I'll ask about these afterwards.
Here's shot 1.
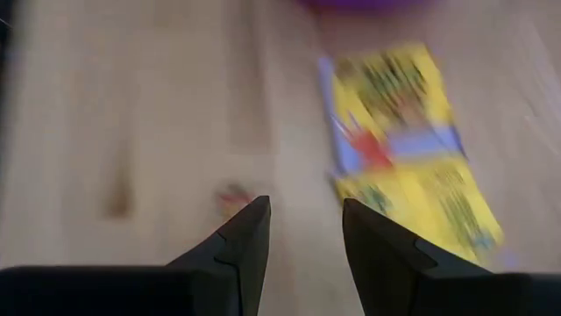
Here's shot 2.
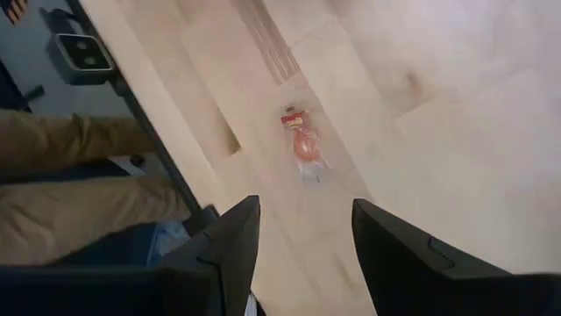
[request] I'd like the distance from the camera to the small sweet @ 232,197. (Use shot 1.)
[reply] around 17.0 centimeters
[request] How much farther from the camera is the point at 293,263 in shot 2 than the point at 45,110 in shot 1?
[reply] 11.3 centimeters
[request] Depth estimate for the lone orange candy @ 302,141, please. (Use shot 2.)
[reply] around 26.4 centimeters
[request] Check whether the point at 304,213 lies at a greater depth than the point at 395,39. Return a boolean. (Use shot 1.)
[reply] false
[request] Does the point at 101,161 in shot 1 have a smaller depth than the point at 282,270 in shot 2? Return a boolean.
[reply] true
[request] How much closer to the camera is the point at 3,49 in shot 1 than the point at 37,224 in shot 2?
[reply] 30.2 centimeters
